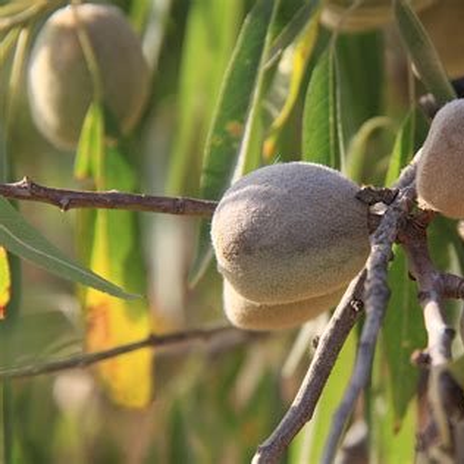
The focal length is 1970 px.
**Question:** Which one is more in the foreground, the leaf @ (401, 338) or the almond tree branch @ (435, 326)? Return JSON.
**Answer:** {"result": "almond tree branch"}

